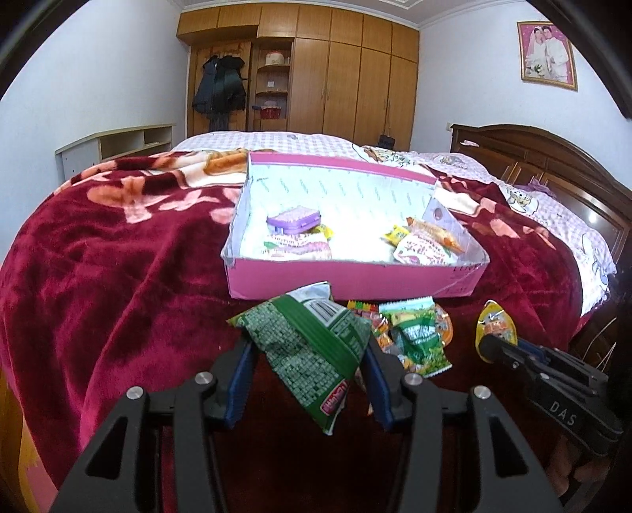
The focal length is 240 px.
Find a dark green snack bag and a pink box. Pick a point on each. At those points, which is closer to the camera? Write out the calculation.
Dark green snack bag: at (313, 352), depth ≈ 8.9 cm
Pink box: at (356, 279), depth ≈ 20.3 cm
Compare the depths: 8.9 < 20.3
Closer to the camera: dark green snack bag
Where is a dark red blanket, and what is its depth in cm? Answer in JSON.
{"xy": [119, 277], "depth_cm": 18.5}
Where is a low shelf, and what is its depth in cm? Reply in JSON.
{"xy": [119, 146], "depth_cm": 105.9}
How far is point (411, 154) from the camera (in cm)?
157.1
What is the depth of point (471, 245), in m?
0.26
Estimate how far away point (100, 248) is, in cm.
19.7
